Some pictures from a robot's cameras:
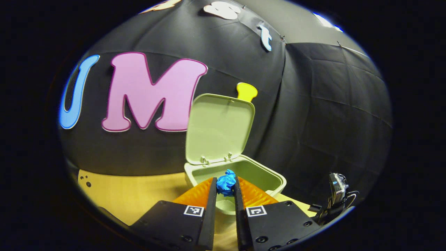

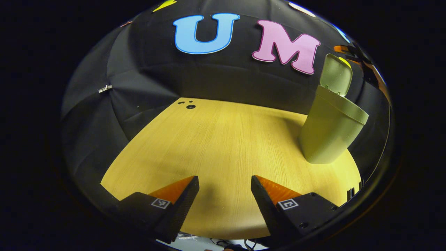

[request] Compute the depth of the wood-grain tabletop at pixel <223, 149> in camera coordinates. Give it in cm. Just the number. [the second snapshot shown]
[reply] 37.7
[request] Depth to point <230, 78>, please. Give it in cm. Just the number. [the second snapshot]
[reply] 54.7
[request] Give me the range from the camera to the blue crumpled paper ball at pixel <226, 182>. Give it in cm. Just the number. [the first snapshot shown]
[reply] 12.1
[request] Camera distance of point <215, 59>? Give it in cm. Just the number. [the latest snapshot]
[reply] 45.8
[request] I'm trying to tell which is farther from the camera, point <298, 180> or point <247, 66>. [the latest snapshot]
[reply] point <247, 66>
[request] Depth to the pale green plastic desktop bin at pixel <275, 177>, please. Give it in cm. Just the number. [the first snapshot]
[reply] 25.0
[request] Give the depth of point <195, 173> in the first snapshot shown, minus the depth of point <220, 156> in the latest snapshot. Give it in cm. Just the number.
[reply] -10.8
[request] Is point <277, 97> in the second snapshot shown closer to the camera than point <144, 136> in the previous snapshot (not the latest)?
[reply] No.
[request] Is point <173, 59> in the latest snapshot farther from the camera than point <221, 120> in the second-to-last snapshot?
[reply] Yes.
